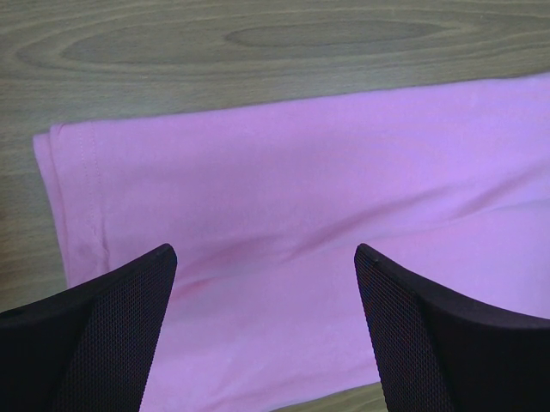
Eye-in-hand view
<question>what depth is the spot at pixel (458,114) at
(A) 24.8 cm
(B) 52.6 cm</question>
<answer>(A)</answer>
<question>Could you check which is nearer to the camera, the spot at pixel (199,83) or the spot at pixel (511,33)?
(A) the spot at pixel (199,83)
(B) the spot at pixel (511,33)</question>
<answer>(A)</answer>
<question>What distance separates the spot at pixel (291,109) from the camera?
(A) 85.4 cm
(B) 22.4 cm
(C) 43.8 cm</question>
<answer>(B)</answer>
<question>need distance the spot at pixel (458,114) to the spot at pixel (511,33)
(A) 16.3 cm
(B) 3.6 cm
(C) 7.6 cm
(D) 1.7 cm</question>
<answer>(C)</answer>
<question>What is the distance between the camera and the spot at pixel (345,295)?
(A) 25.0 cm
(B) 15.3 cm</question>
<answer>(A)</answer>
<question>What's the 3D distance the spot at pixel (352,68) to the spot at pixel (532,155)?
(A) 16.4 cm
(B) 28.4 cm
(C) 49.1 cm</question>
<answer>(A)</answer>
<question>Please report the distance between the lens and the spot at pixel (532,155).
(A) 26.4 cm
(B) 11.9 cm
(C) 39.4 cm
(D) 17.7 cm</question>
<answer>(A)</answer>
